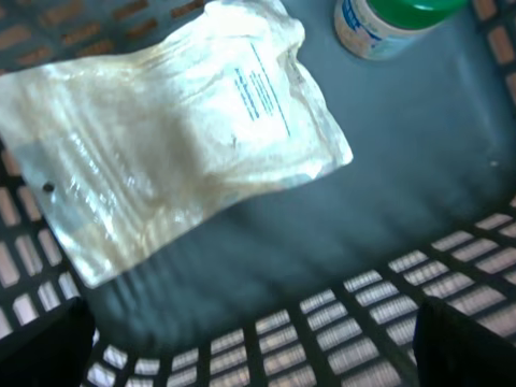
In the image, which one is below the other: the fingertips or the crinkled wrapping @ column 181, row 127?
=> In the image, the fingertips are below the crinkled wrapping @ column 181, row 127.
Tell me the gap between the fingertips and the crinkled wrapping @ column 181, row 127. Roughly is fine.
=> Distance is 7 inches.
